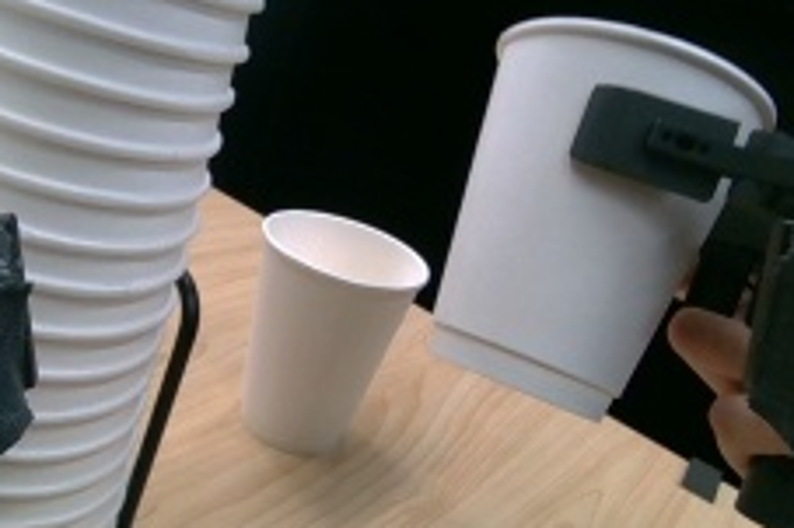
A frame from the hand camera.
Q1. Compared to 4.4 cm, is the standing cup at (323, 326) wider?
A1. yes

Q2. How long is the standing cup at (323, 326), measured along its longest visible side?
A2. 12.7 cm

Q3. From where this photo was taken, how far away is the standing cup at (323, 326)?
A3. 36.8 cm

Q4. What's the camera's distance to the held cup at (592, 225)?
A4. 22.3 cm

